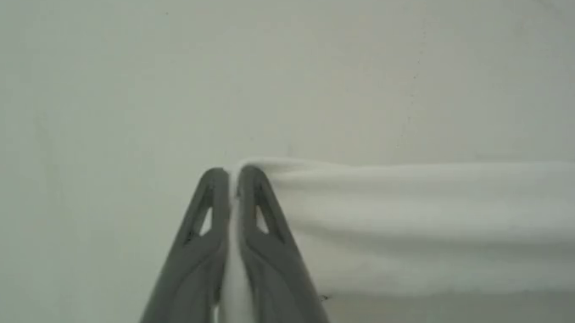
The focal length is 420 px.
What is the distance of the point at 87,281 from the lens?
246mm

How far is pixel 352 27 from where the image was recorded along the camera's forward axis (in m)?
0.20

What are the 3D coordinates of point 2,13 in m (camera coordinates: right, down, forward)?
(-0.154, -0.080, 0.204)

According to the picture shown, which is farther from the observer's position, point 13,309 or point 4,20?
point 13,309

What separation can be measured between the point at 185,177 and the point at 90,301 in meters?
0.11

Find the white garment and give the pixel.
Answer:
[471,224]

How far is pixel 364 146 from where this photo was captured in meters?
0.23

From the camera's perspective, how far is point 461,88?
21.8 centimetres

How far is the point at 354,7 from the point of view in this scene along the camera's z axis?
0.20m

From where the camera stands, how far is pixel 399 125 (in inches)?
8.78

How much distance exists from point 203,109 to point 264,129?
33 millimetres

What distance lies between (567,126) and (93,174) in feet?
0.84

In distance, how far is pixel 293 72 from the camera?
0.669 feet

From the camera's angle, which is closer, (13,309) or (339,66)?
(339,66)

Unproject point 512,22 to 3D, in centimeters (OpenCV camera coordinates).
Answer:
(11.4, -7.1, 21.6)

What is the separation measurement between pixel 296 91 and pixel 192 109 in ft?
0.17

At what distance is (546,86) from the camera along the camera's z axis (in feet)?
0.73
